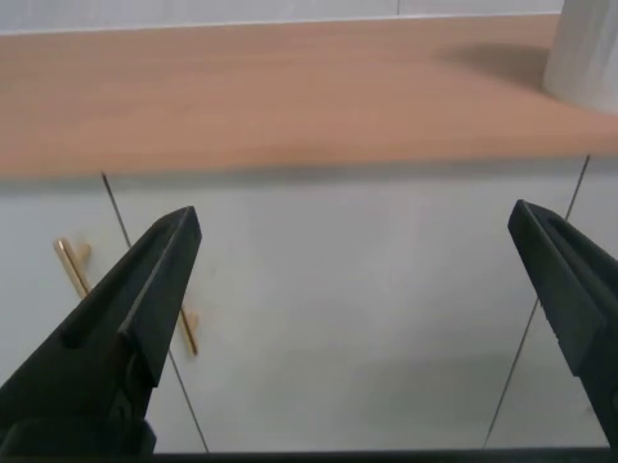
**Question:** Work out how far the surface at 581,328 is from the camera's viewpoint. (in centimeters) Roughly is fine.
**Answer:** 9

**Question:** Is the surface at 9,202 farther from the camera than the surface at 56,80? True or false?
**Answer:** false

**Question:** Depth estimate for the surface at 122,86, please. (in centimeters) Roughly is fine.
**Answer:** 47

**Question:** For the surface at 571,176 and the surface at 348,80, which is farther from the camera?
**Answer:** surface at 348,80

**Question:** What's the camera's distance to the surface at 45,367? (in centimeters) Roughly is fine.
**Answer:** 8

